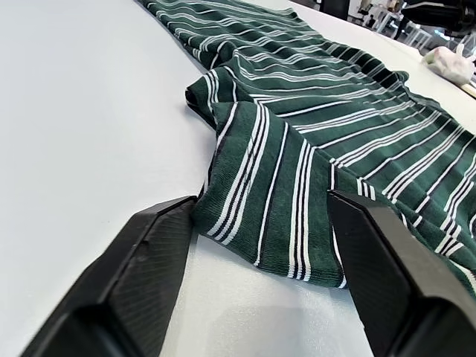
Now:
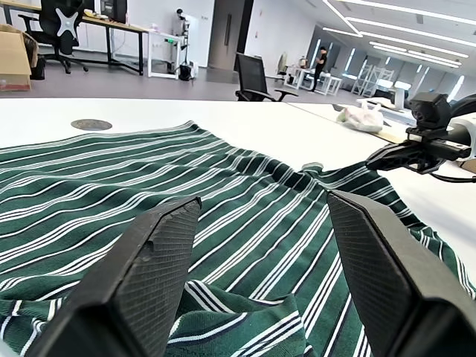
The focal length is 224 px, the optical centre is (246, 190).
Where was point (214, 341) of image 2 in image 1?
moved
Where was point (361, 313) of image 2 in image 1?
on the gripper
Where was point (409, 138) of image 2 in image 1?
out of view
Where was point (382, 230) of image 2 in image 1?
on the gripper
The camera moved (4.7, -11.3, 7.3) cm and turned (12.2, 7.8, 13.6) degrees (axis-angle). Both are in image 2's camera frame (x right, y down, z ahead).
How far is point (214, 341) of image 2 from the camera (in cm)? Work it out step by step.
In image 1: it moved, so can't triangulate
Depth ≈ 12.6 cm
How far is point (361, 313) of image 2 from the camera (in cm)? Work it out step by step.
In image 1: it moves with the camera, so can't triangulate
Depth ≈ 7.0 cm
